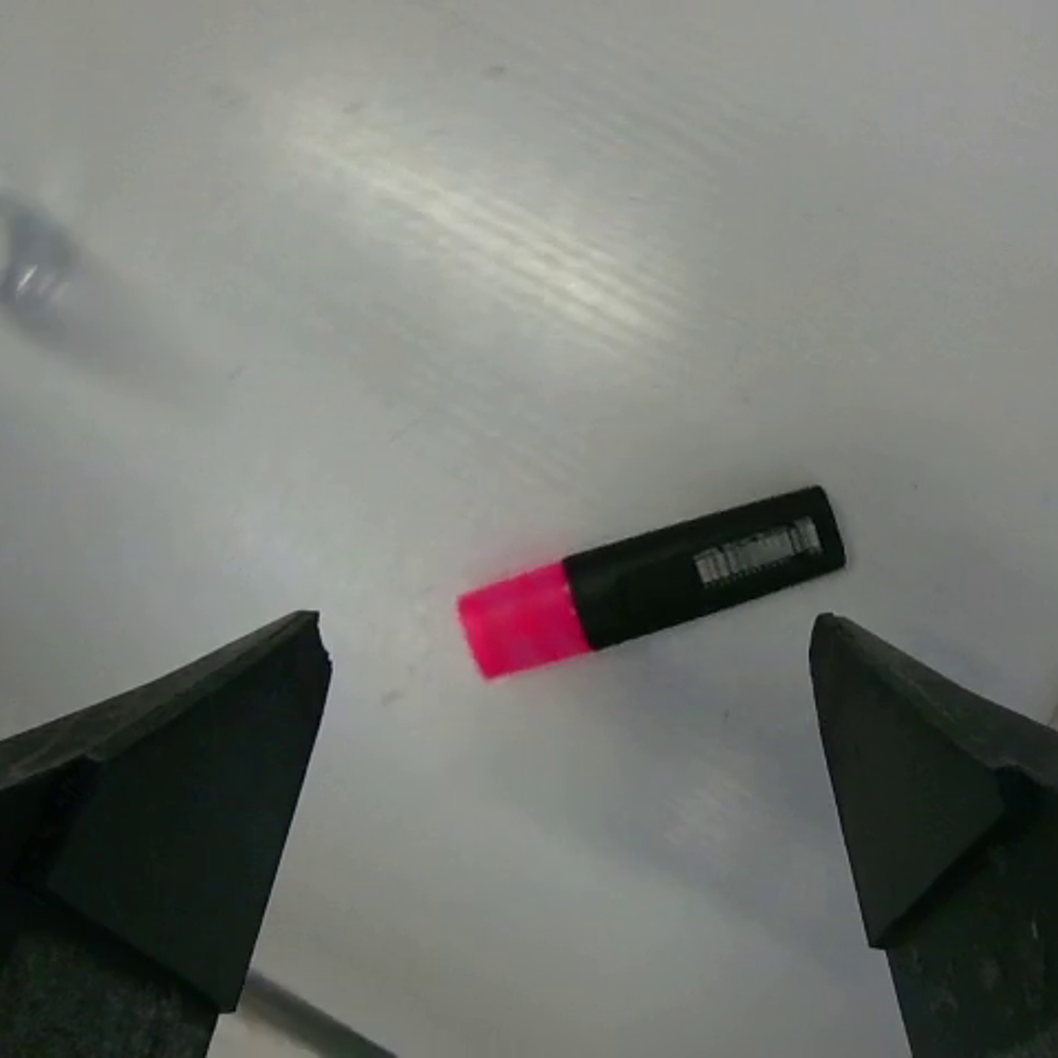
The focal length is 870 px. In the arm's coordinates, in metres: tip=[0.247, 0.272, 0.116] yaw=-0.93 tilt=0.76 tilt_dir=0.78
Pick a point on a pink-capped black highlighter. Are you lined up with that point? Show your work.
Pink-capped black highlighter: at (591, 600)
Spot straight below the gripper: (618, 557)
Gap right in the image ≈ -0.007 m
Gap up in the image ≈ -0.011 m
Image right, in the arm's axes = (cos(yaw), sin(yaw)) = (cos(-0.93), sin(-0.93)) = (0.598, -0.802)
Image up, in the arm's axes = (-sin(yaw), cos(yaw)) = (0.802, 0.598)
Move = gap right × image right + gap up × image up = -0.007 × (0.598, -0.802) + (-0.011) × (0.802, 0.598) = (-0.013, -0.001) m
New position = tip + move = (0.247, 0.272) + (-0.013, -0.001) = (0.234, 0.271) m
Length of the move = √((-0.013)² + (-0.001)²) = 0.013 m
Lined up (within 0.02 m)? 0.013 < 0.02, so yes
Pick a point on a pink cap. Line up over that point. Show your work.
Pink cap: at (519, 622)
Spot straight below the gripper: (618, 557)
Gap right in the image ≈ -0.027 m
Gap up in the image ≈ -0.017 m
Image right, in the arm's axes = (cos(yaw), sin(yaw)) = (cos(-0.93), sin(-0.93)) = (0.598, -0.802)
Image up, in the arm's axes = (-sin(yaw), cos(yaw)) = (0.802, 0.598)
Move = gap right × image right + gap up × image up = -0.027 × (0.598, -0.802) + (-0.017) × (0.802, 0.598) = (-0.030, 0.011) m
New position = tip + move = (0.247, 0.272) + (-0.030, 0.011) = (0.217, 0.283) m
Length of the move = √((-0.030)² + 0.011²) = 0.032 m
Already lined up (within 0.02 m)? 0.032 ≥ 0.02, so no
